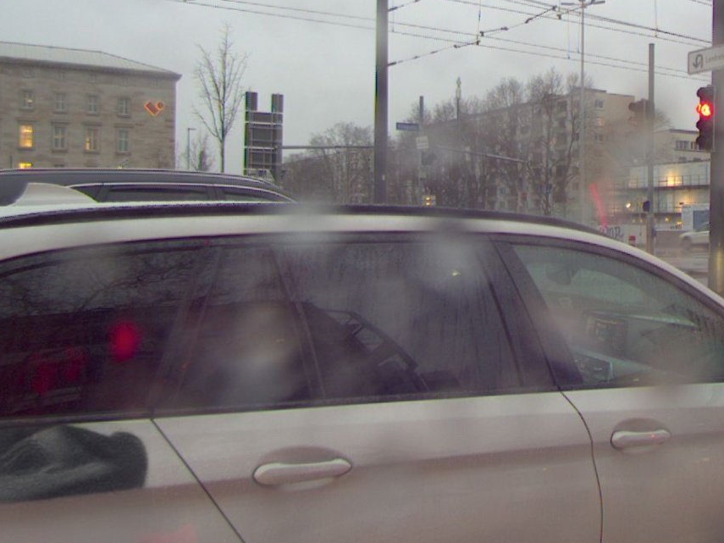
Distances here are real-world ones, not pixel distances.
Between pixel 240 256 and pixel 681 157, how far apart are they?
45.6 feet

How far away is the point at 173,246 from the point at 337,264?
427 millimetres

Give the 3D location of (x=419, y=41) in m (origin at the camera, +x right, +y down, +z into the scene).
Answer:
(1.59, -6.13, 22.70)

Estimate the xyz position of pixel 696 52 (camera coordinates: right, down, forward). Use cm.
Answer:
(595, -374, 1408)

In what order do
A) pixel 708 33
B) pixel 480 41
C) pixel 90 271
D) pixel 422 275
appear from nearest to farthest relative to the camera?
pixel 90 271
pixel 422 275
pixel 708 33
pixel 480 41

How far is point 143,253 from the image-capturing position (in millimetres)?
2067

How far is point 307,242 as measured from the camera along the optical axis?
2.15 meters

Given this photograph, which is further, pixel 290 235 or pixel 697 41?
pixel 697 41

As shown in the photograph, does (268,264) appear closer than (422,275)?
Yes

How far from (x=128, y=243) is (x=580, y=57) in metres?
13.8

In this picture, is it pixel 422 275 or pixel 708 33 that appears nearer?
pixel 422 275

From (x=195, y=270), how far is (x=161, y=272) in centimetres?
8

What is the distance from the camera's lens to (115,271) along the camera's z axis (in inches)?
82.1

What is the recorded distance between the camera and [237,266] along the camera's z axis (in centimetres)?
216

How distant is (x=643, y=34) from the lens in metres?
14.5

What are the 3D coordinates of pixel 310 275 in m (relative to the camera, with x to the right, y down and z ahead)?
(-0.13, 0.01, 2.22)

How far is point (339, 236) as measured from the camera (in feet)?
7.42

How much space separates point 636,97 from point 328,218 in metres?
13.6

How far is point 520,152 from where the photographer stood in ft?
171

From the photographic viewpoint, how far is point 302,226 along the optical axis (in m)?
2.17

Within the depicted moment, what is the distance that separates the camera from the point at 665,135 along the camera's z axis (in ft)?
47.5

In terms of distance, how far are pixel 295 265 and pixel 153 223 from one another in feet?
1.18

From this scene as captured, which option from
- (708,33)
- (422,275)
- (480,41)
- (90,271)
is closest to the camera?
(90,271)
